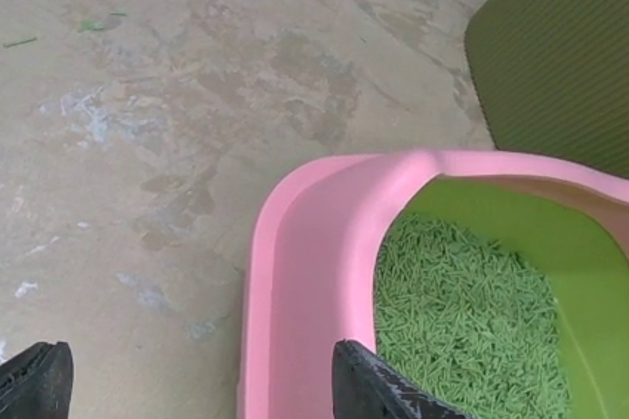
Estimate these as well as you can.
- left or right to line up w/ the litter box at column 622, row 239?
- right
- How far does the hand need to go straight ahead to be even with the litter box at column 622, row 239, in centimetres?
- 18.7 centimetres
